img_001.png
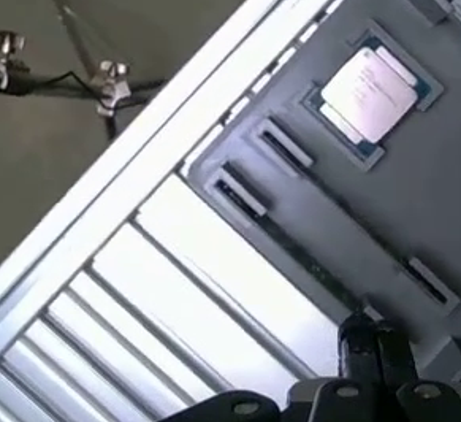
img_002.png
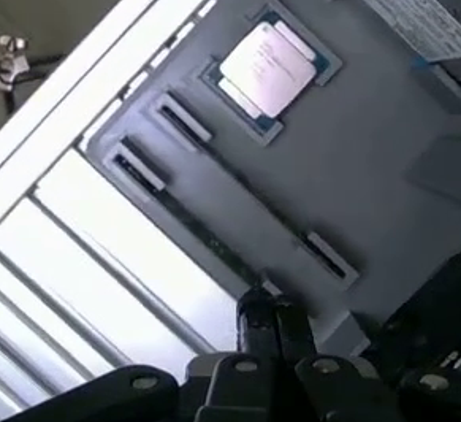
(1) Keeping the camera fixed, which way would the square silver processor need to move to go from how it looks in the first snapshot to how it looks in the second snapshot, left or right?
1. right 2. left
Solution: 2.
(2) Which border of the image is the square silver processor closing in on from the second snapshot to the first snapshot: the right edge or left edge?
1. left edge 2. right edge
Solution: 2.
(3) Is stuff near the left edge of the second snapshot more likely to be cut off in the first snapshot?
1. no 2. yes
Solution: 1.
